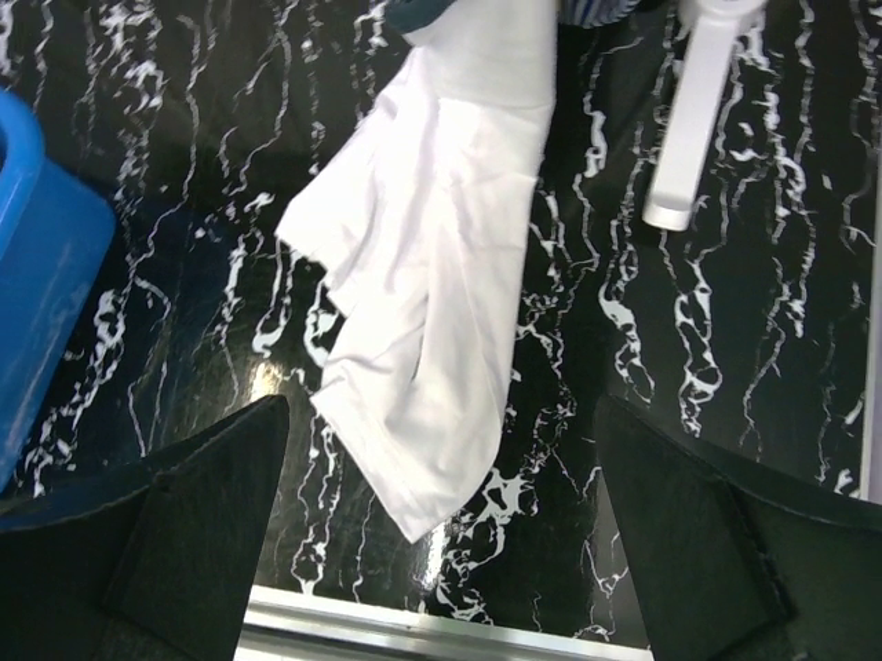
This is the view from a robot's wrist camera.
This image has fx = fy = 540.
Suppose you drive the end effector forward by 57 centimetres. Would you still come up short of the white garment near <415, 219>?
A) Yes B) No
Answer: B) No
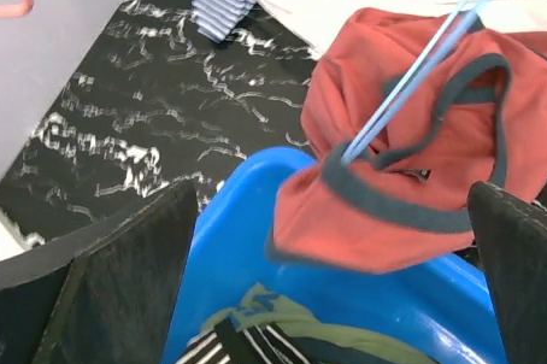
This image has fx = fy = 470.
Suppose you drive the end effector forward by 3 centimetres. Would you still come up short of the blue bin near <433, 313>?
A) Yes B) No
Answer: A) Yes
